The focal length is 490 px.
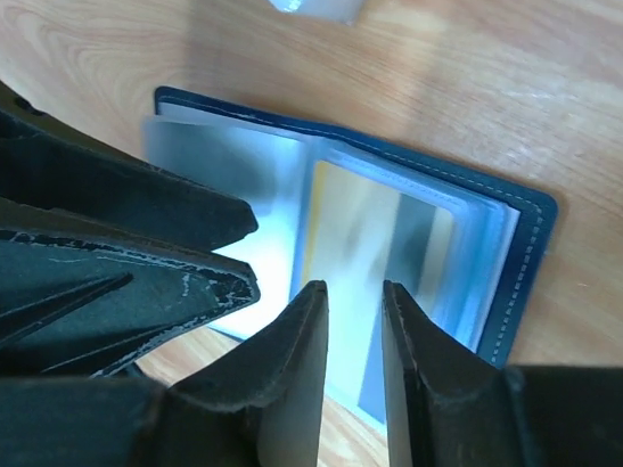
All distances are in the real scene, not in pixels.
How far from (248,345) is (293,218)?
0.089 meters

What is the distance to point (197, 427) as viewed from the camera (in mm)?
43

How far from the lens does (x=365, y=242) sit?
0.531 ft

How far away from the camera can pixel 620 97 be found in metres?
0.113

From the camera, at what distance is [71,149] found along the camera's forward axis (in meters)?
0.157

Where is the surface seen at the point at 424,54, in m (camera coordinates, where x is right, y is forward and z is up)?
(0.034, 0.145, 0.054)

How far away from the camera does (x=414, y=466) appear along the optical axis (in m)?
0.062

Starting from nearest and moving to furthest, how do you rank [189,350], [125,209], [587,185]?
[587,185], [125,209], [189,350]

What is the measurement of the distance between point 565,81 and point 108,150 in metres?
0.139

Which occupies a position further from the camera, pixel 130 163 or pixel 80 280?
pixel 130 163

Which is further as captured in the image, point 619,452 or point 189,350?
point 189,350

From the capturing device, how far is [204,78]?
8.38 inches

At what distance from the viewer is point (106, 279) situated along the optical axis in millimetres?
133

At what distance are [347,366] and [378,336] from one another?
2.1 cm

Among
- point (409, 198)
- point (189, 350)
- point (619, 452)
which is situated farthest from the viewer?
point (189, 350)

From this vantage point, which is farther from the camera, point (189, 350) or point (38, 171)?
point (189, 350)

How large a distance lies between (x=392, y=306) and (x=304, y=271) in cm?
6.9

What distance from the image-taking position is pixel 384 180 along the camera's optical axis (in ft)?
0.500

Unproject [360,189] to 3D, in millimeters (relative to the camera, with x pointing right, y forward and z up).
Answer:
(16, 159, 14)

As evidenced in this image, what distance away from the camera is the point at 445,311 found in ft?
0.491

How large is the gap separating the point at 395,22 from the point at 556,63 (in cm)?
5.1

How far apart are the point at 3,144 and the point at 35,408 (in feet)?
0.477

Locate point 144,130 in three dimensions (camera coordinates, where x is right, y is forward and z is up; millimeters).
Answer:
(-78, 238, 49)
